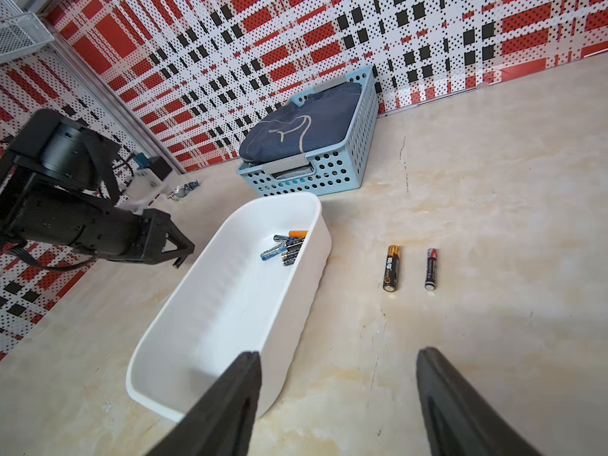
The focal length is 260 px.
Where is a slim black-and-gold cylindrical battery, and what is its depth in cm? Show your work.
Pixel: (395, 250)
Opposite edges: (389, 292), (394, 245)
Apparent size = √((394 − 389)² + (292 − 245)²) = 47 px
Real size ≈ 5.2 cm
Depth = focal length × real size / apparent size = 260 × 5.2 / 47 = 28.8 cm
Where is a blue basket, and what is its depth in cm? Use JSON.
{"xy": [323, 171], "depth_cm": 39.6}
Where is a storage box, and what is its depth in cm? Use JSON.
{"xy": [238, 306], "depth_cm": 33.6}
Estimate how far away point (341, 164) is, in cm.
38.1
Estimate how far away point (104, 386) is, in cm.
33.8
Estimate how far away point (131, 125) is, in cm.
78.2
